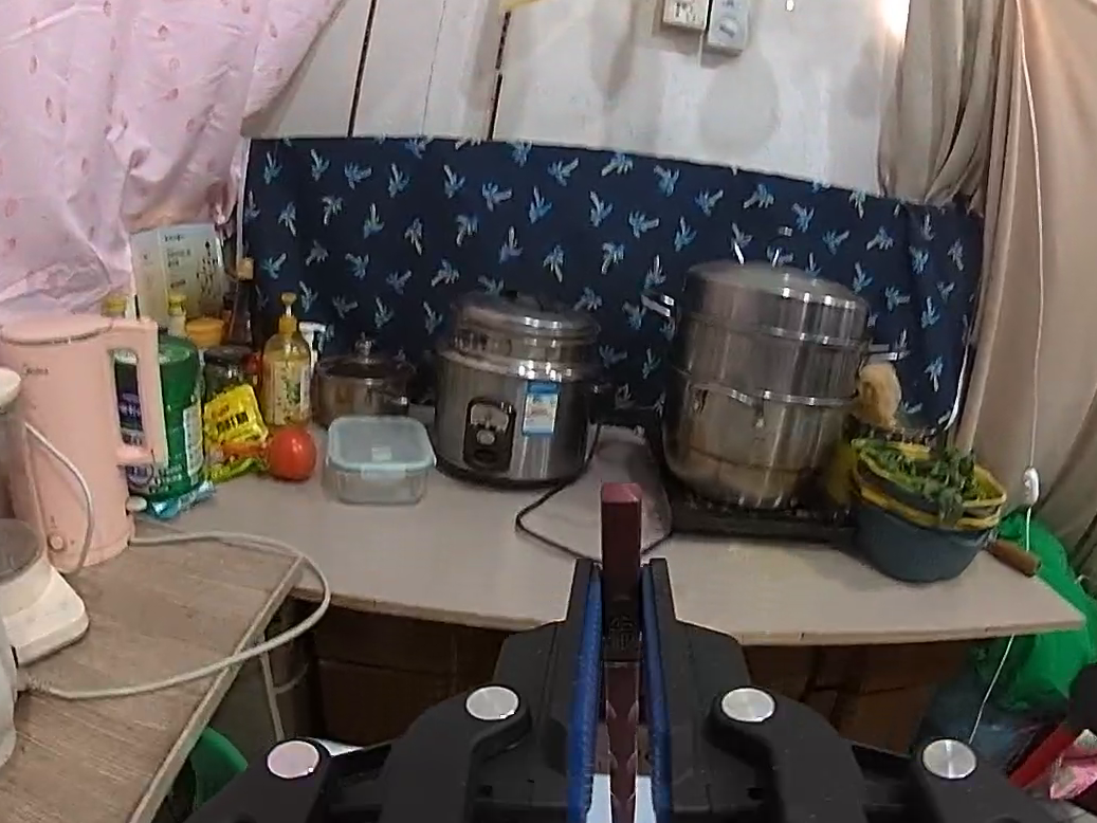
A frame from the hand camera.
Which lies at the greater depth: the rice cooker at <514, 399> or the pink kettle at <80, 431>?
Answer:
the rice cooker
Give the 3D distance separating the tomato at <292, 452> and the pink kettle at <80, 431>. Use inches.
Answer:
14.6 in
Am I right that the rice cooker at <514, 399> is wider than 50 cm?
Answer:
no
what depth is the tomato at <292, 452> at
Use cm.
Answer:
83.4 cm
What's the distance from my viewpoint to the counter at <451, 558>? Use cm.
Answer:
74.4 cm
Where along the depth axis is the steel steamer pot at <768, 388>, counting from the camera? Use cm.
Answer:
84.4 cm
